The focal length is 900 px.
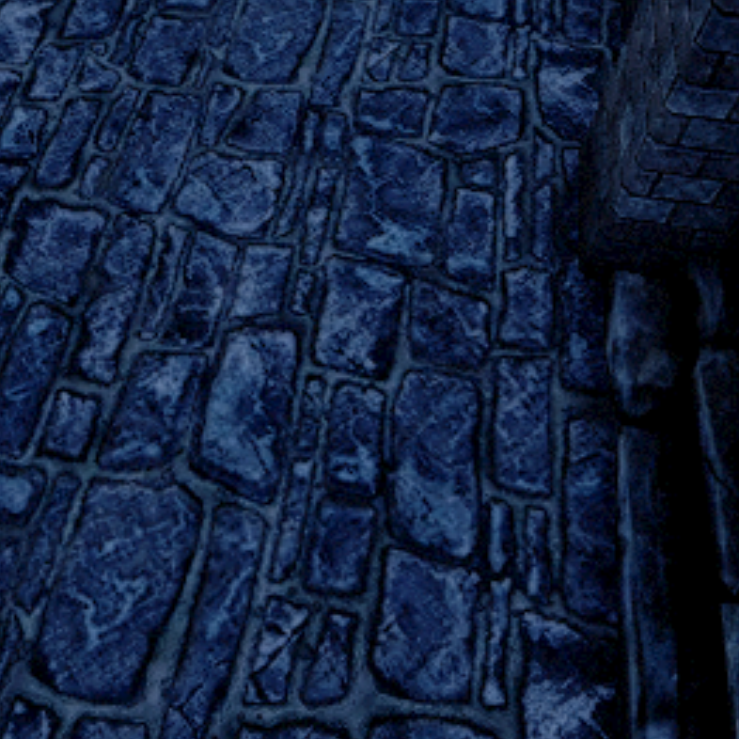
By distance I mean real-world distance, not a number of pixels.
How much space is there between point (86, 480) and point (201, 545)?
26.0 inches

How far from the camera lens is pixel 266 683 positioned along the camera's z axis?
414 cm

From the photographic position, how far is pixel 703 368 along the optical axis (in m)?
4.72

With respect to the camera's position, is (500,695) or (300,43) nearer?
(500,695)

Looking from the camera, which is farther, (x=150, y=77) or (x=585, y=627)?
(x=150, y=77)

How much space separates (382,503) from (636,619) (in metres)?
1.15

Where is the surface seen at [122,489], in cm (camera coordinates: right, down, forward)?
(-122, 57, 444)

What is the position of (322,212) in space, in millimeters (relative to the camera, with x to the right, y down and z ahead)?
(-289, -951, 5368)

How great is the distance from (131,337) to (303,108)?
1996mm

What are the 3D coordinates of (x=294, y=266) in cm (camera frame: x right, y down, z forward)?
(-44, -61, 517)

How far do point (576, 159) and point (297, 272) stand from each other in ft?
6.35

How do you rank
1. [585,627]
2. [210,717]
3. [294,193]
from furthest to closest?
[294,193]
[585,627]
[210,717]

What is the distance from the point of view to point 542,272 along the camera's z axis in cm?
533

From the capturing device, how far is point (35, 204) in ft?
17.0

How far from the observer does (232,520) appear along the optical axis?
14.6 ft

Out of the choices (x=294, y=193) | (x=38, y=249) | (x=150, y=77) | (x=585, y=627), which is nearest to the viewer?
(x=585, y=627)

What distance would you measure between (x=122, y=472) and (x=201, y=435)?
434mm

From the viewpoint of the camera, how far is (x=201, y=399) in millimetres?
4717

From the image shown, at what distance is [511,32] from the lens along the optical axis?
20.6 ft

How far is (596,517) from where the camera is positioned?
468 cm

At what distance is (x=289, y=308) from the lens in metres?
5.03

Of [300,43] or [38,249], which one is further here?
[300,43]

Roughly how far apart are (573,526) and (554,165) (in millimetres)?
2257
